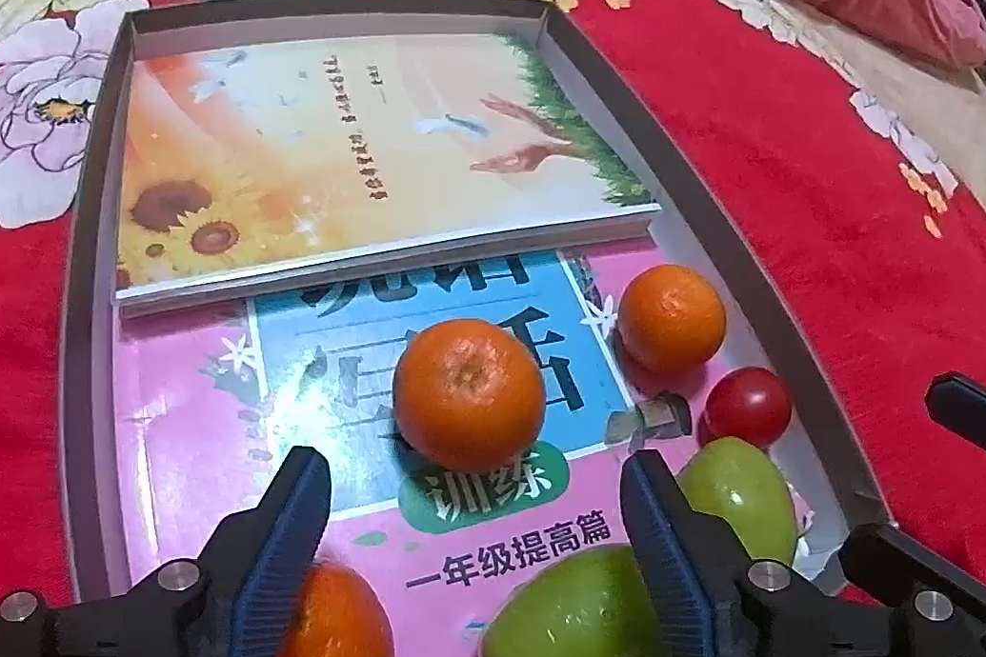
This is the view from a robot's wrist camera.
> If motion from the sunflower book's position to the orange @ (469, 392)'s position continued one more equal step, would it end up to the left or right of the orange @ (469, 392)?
right
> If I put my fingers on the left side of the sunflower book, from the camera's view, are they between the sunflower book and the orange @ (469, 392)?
no
